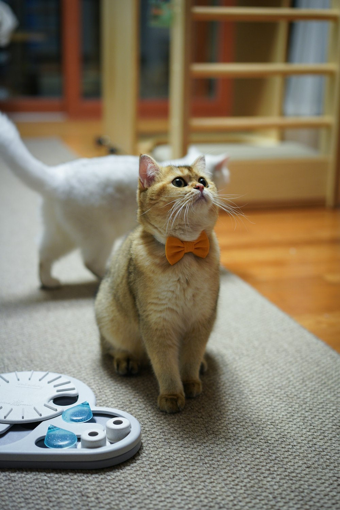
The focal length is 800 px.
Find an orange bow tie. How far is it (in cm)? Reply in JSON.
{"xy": [186, 247], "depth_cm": 115.2}
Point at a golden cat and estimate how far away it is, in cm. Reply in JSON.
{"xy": [164, 281], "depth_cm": 114.5}
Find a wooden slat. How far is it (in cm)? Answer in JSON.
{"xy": [258, 123], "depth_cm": 221.9}
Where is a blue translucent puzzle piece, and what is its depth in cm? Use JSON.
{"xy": [59, 437], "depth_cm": 105.4}
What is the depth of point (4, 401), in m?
1.13
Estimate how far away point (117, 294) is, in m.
1.25
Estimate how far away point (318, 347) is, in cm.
136.4
